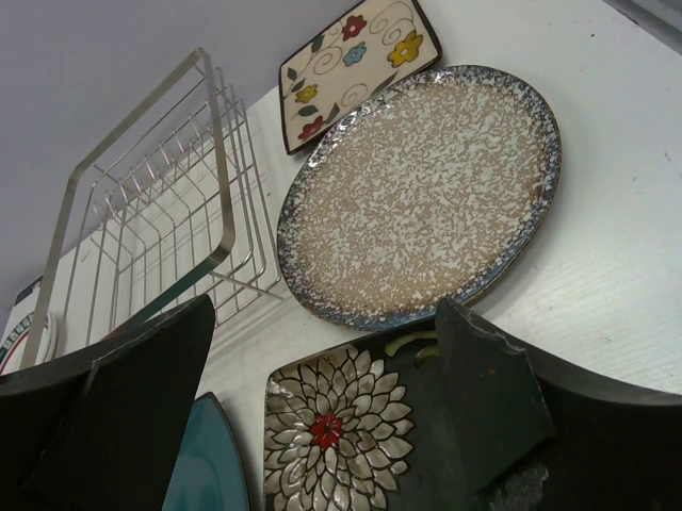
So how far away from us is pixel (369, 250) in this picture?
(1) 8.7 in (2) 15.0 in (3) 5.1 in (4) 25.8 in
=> 2
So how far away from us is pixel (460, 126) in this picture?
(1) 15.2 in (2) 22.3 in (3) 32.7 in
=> 1
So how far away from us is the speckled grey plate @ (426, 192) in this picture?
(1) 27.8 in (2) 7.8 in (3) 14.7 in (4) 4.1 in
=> 3
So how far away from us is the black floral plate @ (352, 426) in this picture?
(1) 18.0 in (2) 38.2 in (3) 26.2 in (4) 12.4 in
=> 4
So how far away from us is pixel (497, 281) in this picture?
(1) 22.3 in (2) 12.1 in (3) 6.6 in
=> 2
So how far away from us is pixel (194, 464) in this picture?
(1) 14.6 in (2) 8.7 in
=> 1
